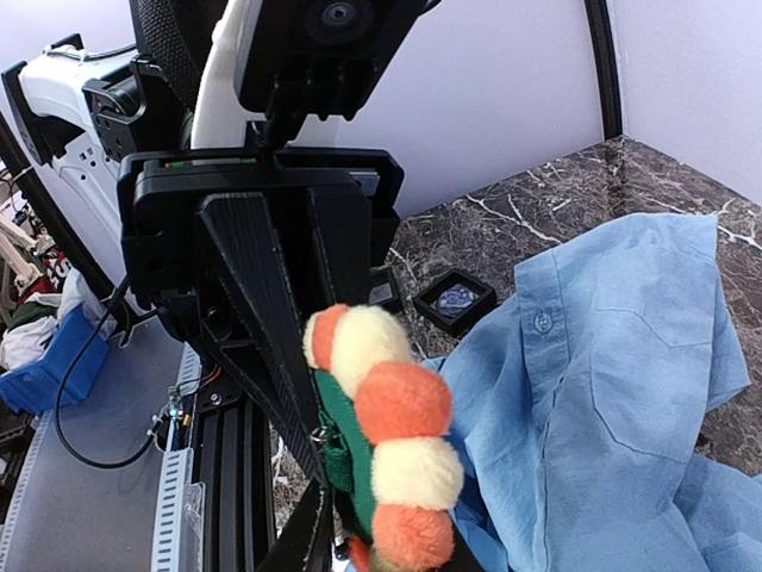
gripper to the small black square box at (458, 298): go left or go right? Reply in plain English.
right

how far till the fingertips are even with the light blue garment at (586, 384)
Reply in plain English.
The light blue garment at (586, 384) is 83 mm ahead.

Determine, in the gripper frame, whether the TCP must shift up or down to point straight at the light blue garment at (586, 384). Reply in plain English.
For pointing at the light blue garment at (586, 384), the required vertical shift in gripper coordinates is down.

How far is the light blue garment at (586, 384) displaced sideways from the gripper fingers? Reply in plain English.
From here, 109 mm to the right.

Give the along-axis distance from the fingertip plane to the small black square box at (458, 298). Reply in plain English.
337 mm in the pointing direction.

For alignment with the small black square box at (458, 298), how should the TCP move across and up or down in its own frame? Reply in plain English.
In the gripper's own frame, pointing the fingers straight at the small black square box at (458, 298) calls for a shift of 97 mm to the right and 118 mm down.

